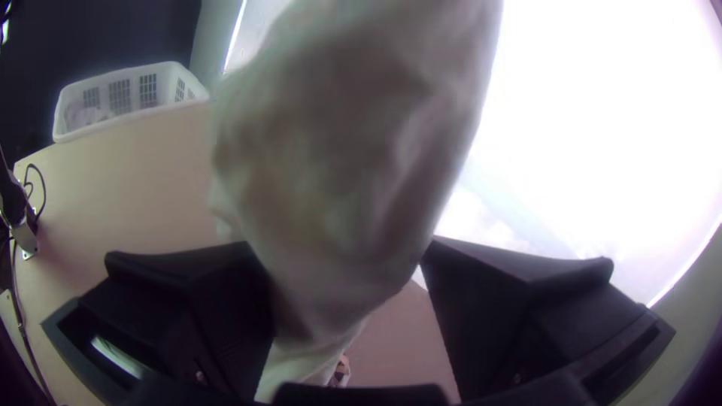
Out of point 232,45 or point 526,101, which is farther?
point 232,45

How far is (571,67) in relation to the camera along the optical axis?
0.388 metres

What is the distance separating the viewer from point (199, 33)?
1.175m

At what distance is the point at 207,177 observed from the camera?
1.624 feet

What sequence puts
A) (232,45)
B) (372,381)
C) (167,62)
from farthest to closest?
1. (232,45)
2. (167,62)
3. (372,381)

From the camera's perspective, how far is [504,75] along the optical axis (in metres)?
0.491

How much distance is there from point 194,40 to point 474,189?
173.2cm

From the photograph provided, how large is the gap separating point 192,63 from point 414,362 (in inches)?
72.50

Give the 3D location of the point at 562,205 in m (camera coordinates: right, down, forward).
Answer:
(0.481, 0.080, 0.480)

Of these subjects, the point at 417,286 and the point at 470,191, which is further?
the point at 470,191

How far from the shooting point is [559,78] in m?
0.414

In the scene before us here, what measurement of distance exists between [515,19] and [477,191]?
1.424 feet

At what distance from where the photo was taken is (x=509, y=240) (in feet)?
1.907

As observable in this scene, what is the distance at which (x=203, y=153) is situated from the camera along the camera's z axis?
53.7 centimetres

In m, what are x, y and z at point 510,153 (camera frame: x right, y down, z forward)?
(0.348, -0.045, 0.535)

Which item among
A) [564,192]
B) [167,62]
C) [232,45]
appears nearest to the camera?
[564,192]

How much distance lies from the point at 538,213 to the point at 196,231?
0.744m

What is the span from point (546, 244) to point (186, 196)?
2.760ft

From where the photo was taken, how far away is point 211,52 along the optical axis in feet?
3.634

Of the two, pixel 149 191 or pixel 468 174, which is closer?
pixel 149 191

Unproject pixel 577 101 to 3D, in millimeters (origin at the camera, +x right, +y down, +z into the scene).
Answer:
(473, -155, 403)

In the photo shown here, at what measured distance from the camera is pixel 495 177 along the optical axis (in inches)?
22.54

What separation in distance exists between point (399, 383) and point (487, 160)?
52.0cm
